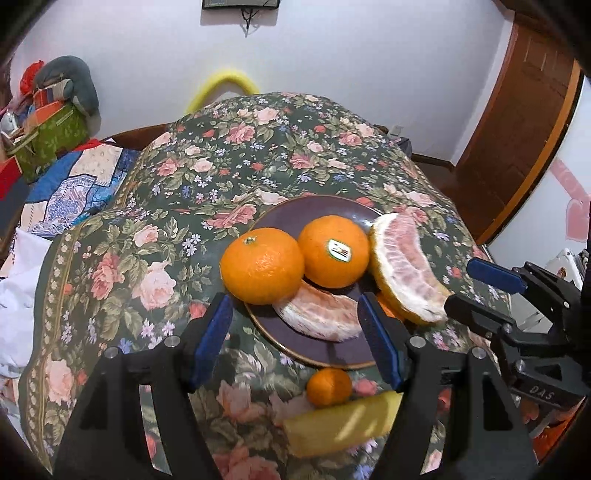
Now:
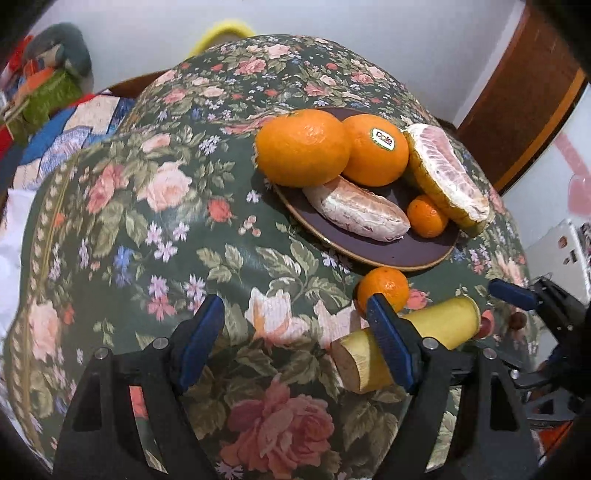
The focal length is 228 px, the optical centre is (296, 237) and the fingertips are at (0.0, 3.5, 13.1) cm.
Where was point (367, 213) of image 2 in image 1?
[319, 323]
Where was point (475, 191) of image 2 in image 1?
[434, 289]
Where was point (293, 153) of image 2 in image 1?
[247, 283]
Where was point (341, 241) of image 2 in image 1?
[295, 346]
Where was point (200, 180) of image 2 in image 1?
[182, 283]
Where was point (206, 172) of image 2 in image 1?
[187, 276]
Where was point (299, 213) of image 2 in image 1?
[259, 322]
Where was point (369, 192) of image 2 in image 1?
[329, 294]
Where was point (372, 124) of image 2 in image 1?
[331, 234]
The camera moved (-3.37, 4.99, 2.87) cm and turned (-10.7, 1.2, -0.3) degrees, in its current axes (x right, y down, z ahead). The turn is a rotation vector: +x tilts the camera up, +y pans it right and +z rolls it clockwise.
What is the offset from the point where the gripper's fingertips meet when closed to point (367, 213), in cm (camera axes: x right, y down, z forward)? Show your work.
Same point in image 1: (319, 323)
Lens distortion: too large to triangulate
Depth by eye ≈ 14.6 cm
Right of the camera ≈ 4.8 cm
Down from the camera ≈ -1.6 cm
From the fingertips = (right, down, depth) − fingertips = (4.8, -1.6, 14.6) − (0.0, 3.5, 13.1) = (4.8, -5.1, 1.5) cm
Would closing now pinch that exact spot? no
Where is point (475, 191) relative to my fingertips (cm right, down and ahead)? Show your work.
Same point in image 1: (434, 289)
Lens distortion: too large to triangulate
Depth by eye ≈ 13.7 cm
Right of the camera ≈ 14.4 cm
Down from the camera ≈ -3.7 cm
From the fingertips = (right, down, depth) − fingertips = (14.4, -3.7, 13.7) − (0.0, 3.5, 13.1) = (14.4, -7.2, 0.6) cm
Would closing now pinch that exact spot? no
